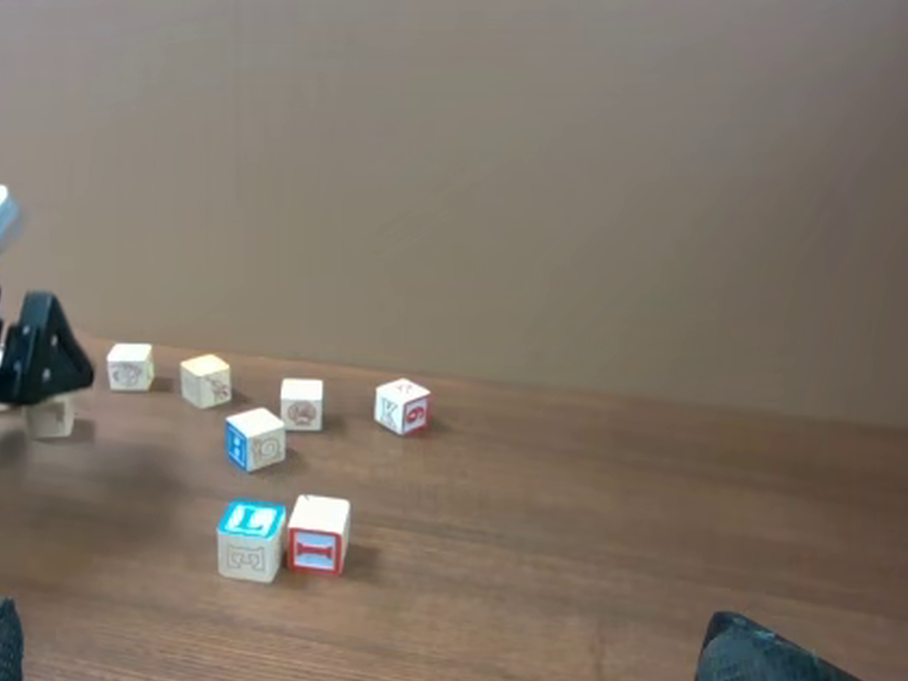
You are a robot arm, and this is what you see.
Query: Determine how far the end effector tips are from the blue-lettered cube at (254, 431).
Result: Approximately 38.0 cm
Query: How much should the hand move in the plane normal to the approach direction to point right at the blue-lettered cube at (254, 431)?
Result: 7.3 cm to the left / 14.9 cm down
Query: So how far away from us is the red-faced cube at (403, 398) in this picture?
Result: Approximately 52.4 cm
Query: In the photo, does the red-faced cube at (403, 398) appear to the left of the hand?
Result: No
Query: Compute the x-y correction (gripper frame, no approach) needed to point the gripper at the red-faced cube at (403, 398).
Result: 2.9 cm to the right / 15.4 cm down
